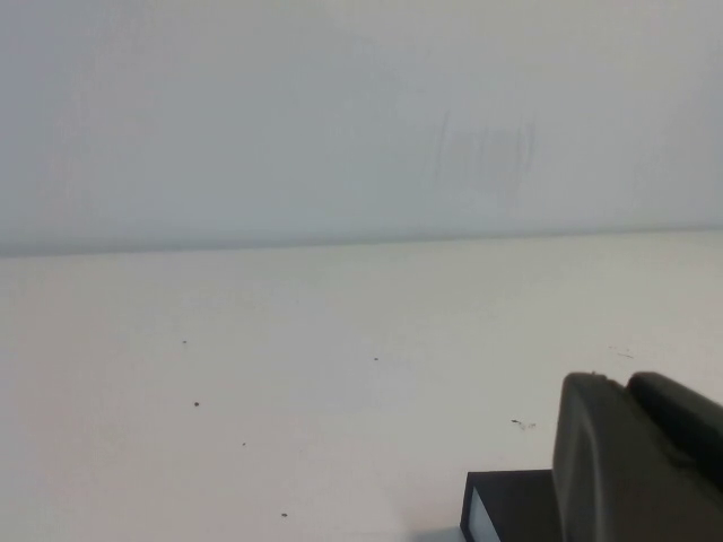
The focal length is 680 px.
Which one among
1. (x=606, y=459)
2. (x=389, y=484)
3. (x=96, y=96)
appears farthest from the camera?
(x=96, y=96)

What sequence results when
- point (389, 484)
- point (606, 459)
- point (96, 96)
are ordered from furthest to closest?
point (96, 96), point (389, 484), point (606, 459)

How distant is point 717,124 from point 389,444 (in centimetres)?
56.8

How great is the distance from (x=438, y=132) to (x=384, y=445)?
1.188ft

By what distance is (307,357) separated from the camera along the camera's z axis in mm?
512

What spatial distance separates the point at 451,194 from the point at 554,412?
318 mm

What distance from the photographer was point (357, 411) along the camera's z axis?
0.458 meters

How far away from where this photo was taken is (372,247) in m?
0.722

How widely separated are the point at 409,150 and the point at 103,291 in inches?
12.57

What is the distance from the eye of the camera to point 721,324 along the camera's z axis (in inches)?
22.79

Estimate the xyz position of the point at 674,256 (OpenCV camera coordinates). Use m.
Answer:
(0.332, -0.024, 0.718)

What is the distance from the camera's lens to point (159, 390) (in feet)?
1.538

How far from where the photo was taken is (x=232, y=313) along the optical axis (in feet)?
1.879

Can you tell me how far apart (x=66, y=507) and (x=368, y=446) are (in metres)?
0.176

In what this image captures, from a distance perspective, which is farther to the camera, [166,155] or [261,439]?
[166,155]

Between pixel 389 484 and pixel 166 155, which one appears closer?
pixel 389 484

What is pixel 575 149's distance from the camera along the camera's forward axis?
0.728 meters

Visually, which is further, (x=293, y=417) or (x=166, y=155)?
(x=166, y=155)

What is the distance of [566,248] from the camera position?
2.429 ft

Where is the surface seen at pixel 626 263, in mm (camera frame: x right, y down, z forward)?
(274, -17, 699)

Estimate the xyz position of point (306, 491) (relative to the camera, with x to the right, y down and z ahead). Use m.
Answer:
(-0.029, 0.121, 0.392)

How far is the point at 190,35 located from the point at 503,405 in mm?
401

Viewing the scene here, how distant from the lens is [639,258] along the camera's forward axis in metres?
0.716
